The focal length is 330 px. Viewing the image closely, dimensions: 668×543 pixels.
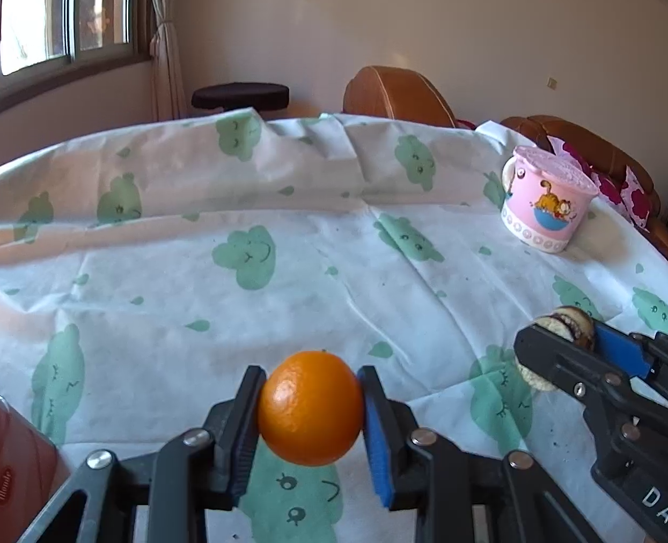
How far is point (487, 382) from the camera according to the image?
0.515ft

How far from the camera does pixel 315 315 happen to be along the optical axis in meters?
0.184

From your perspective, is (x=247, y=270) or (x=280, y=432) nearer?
(x=280, y=432)

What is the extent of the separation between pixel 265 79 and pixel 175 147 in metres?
2.158

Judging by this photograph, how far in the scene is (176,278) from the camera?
0.194 metres

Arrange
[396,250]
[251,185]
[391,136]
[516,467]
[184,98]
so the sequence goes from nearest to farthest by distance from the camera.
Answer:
1. [516,467]
2. [396,250]
3. [251,185]
4. [391,136]
5. [184,98]

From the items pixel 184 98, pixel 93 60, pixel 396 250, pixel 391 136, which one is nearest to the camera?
pixel 396 250

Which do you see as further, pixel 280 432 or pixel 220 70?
pixel 220 70

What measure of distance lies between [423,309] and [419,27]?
2.388 metres

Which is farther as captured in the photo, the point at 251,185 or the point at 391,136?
the point at 391,136

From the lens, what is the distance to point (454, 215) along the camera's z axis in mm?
305

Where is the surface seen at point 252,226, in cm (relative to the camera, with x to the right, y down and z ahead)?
(-6.2, -3.5, 24.6)

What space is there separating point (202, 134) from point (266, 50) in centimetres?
214.9

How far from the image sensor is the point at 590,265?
28.0 cm

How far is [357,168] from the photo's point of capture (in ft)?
0.958

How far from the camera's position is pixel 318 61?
1937 millimetres

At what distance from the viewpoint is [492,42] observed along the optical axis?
5.770 ft

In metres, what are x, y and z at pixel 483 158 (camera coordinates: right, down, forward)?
(0.182, -0.139, 0.354)

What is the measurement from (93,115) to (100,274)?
1.663m

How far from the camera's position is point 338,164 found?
0.940ft

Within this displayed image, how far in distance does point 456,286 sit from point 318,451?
0.166 meters

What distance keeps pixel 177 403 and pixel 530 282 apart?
0.884 feet

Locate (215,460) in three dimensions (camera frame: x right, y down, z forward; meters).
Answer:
(-0.029, 0.047, 0.068)
